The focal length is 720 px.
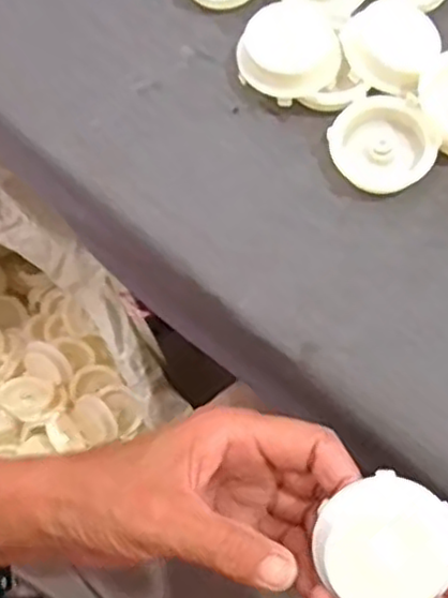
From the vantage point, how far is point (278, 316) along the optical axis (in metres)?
0.388

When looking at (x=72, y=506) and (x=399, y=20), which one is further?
(x=399, y=20)

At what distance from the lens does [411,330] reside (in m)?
0.382

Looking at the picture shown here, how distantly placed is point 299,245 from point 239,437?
135mm

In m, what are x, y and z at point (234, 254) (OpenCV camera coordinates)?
(0.007, -0.023, 0.402)

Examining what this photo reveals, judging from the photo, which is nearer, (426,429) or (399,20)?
(426,429)

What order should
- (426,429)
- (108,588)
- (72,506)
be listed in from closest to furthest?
(72,506) → (426,429) → (108,588)

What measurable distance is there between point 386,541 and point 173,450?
0.096m

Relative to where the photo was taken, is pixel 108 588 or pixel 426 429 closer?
pixel 426 429

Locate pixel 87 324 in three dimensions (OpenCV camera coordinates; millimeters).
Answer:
(-155, 33, 860)

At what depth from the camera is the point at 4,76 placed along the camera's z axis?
0.457 m

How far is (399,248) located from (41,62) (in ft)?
0.787

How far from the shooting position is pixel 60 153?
0.442m

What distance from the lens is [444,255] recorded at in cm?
39.6

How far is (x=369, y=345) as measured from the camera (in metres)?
0.380

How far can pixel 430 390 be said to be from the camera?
36.7 centimetres

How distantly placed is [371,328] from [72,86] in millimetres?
230

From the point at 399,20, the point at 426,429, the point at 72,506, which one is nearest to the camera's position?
the point at 72,506

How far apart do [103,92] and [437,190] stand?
8.03 inches

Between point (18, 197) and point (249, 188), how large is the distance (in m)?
0.384

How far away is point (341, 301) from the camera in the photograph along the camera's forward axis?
0.390 meters

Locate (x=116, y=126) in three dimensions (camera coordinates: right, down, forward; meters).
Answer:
(-0.060, -0.097, 0.439)

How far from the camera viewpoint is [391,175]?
1.332ft
